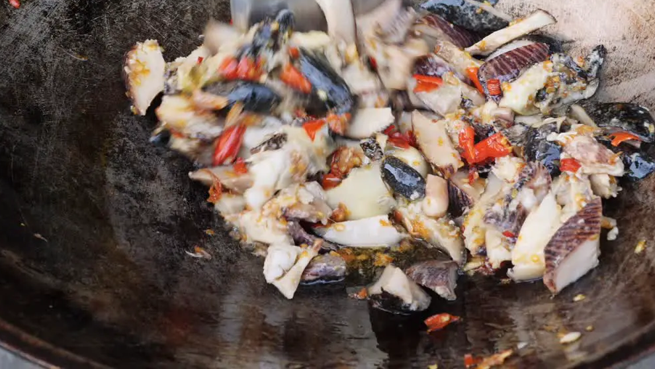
- What is the maximum extent of the pile of seafood?
- 29.0 cm
- Checking: how far is the pile of seafood from my camera right now?
- 50.4 cm
